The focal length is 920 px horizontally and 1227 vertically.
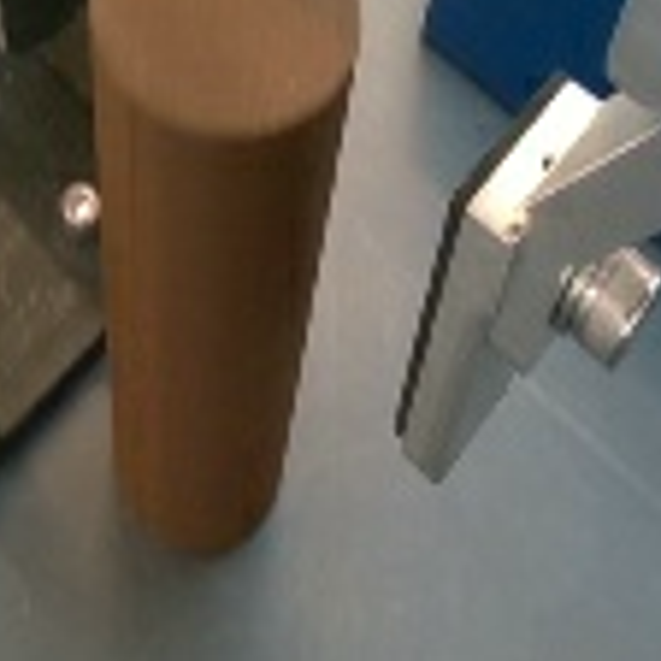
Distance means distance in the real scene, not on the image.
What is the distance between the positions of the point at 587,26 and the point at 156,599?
154mm

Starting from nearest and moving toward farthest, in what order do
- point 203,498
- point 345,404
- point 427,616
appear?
1. point 203,498
2. point 427,616
3. point 345,404

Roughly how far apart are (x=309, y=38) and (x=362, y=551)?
104 millimetres

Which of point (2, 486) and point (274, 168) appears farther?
point (2, 486)

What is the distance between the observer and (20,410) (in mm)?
204

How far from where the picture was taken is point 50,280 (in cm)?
22.1

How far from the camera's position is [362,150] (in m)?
0.27

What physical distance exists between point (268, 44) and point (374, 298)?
0.379ft

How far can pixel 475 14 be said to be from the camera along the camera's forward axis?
27.1 centimetres

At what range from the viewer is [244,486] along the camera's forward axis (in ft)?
0.62

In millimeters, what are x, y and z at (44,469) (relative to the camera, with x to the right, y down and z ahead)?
(-66, 24, 206)

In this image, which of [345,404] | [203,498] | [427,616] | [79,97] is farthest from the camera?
[79,97]

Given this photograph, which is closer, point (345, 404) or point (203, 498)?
point (203, 498)

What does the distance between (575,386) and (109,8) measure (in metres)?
0.15

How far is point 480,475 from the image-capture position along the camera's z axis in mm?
224

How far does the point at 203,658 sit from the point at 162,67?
104 mm

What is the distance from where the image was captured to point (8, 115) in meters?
0.24

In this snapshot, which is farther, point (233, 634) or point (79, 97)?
point (79, 97)

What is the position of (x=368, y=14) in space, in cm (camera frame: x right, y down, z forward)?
(1.1, -7.3, 29.0)

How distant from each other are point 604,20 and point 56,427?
0.514 ft

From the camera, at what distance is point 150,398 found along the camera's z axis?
0.17 metres

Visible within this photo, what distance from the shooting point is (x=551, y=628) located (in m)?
0.21

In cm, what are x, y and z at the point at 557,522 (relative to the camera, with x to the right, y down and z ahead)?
(5.1, 3.3, 22.2)
